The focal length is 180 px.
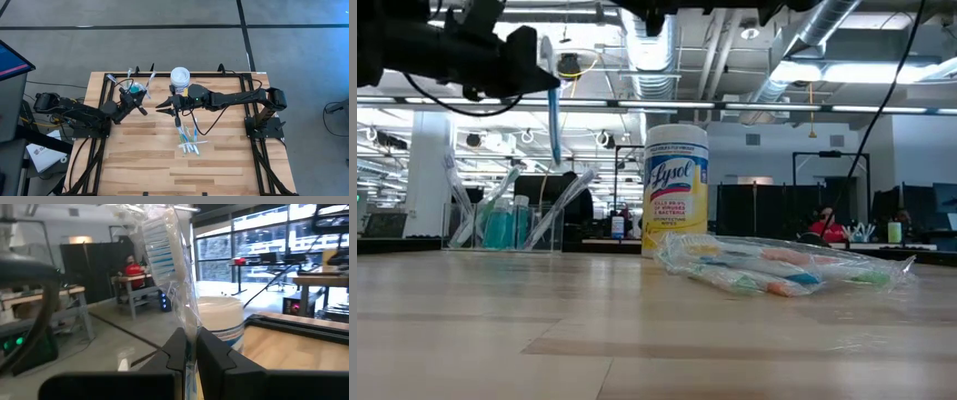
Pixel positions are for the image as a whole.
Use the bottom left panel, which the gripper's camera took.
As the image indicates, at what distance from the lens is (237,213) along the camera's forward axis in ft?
15.25

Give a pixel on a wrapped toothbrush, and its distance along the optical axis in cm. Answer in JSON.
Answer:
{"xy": [163, 248], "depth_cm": 9.6}

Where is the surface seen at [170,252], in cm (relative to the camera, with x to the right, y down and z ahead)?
(-0.3, -2.7, 9.5)

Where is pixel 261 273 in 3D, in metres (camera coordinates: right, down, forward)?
(2.043, -0.707, 4.183)

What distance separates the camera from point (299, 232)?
153.69 inches

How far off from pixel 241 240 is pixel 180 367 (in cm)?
530.0

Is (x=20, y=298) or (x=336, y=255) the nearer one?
(x=336, y=255)

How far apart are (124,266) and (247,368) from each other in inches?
153.83

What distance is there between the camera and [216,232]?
511.0 centimetres

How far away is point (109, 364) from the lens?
2.17m

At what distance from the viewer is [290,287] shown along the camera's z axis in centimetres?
376.6

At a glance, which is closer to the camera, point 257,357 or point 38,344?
point 257,357

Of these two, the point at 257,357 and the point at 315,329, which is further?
the point at 315,329

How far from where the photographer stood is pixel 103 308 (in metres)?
4.74

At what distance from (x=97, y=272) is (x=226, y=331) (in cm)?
459.5

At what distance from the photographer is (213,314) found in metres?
0.27

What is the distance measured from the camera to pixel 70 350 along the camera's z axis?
2665mm

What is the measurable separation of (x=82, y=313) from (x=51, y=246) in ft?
6.92
